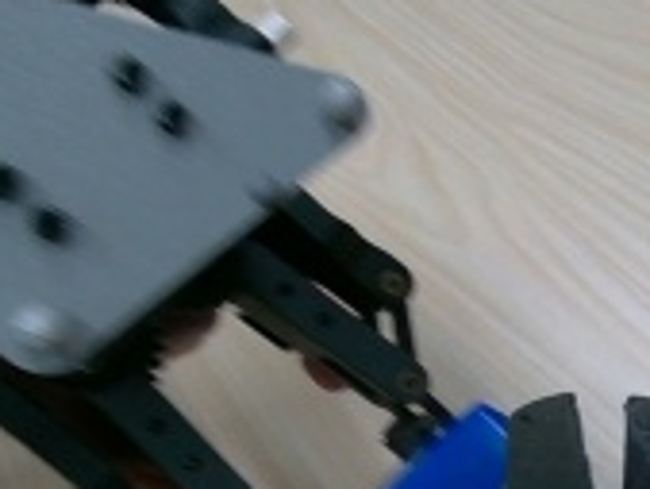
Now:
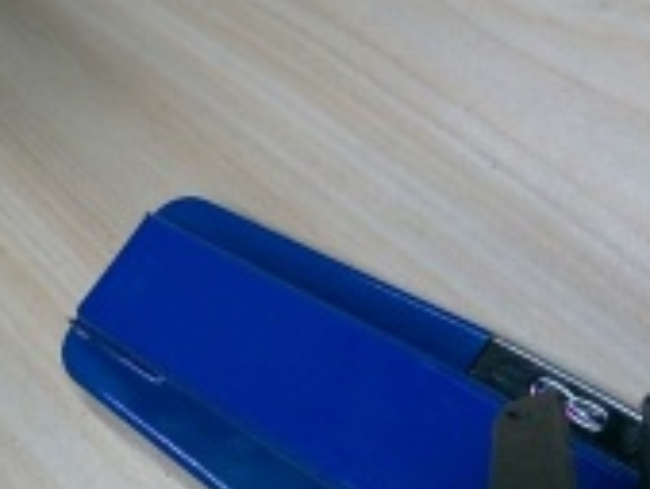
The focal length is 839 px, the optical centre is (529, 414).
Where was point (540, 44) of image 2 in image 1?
out of view
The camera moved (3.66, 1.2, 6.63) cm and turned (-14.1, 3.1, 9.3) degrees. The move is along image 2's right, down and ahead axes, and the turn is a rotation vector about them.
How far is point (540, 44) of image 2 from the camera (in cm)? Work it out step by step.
Same point in image 1: out of view, so can't triangulate
Estimated depth ≈ 19.4 cm
